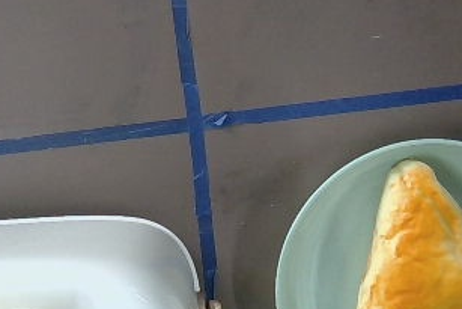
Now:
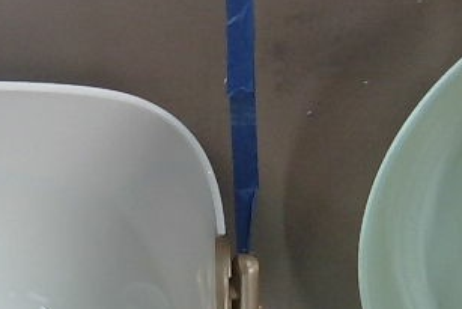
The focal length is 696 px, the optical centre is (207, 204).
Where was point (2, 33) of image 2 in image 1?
[68, 190]
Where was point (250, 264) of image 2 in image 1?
[216, 305]
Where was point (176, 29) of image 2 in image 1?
[166, 183]
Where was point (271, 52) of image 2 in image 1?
[218, 192]
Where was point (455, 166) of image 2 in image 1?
[324, 249]
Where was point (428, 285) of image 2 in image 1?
out of view
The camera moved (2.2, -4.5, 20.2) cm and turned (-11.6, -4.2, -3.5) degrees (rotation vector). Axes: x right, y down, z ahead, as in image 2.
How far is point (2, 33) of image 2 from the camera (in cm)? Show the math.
Same point in image 1: (68, 190)
Lens distortion: small
Without the rotation = (68, 190) rotated by (11.6, 4.2, 3.5) degrees = (123, 40)
Disparity in x = 123 - 2 = 121 px
Pixels from centre = 123 - 207 = -84 px
Depth = (focal length * move right - pixels from centre * move ahead) / disparity = (696 * 2.2 - (-84) * 20.2) / 121 = (1531.2 - (-1696.8)) / 121 = 3228 / 121 = 26.7 cm
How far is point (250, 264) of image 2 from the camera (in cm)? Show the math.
Same point in image 1: (216, 305)
Lens distortion: small
Without the rotation = (216, 305) rotated by (11.6, 4.2, 3.5) degrees = (265, 165)
Disparity in y = 165 - 264 = -99 px
Pixels from centre = 165 - 204 = -39 px
Depth = (focal length * move down - pixels from centre * move ahead) / disparity = (696 * (-4.5) - (-39) * 20.2) / (-99) = (-3132 - (-787.8)) / (-99) = -2344.2 / (-99) = 23.7 cm
